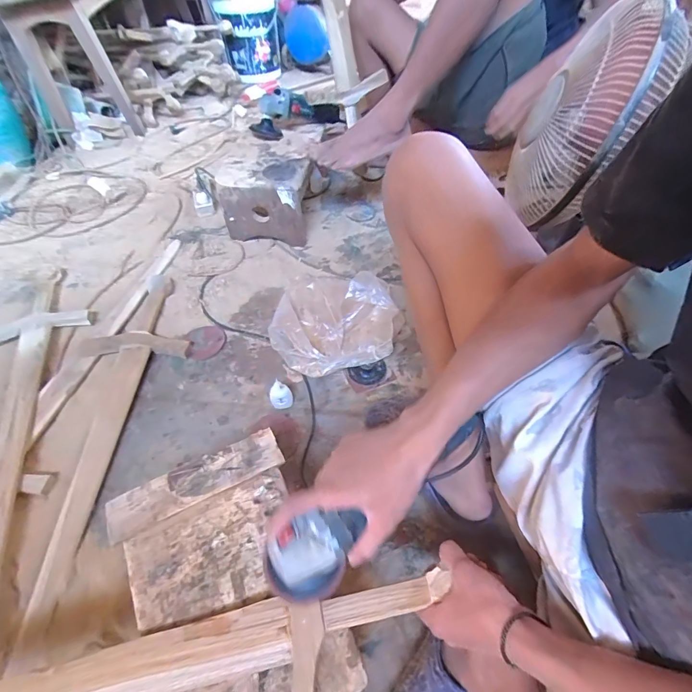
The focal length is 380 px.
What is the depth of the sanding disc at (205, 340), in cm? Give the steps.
Opposite edges: (184, 338), (226, 339)
True span ≈ 9.9 cm
Apparent span = √((226 - 184)² + (339 - 338)²) = 42 px
Distance = focal length · true span / apparent span = 380 · 9.9 / 42 = 89.6 cm
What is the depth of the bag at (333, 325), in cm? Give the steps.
Opposite edges: (268, 327), (396, 327)
True span ≈ 28.5 cm
Apparent span = 396 - 268 = 128 px
Distance = focal length · true span / apparent span = 380 · 28.5 / 128 = 84.6 cm
